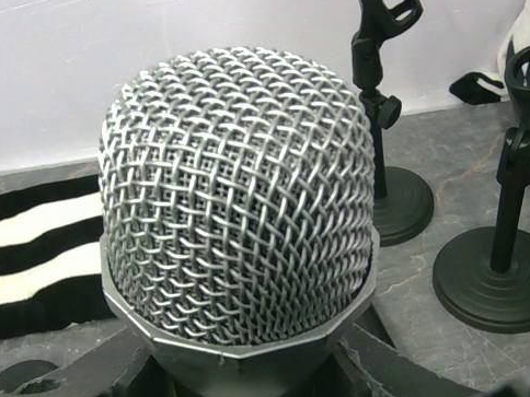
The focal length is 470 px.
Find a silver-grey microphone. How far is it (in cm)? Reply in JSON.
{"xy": [240, 238], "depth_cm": 6.8}
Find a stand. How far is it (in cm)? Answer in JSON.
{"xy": [502, 277], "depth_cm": 41.1}
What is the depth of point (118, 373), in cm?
8.2
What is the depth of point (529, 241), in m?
0.430
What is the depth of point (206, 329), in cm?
7.4
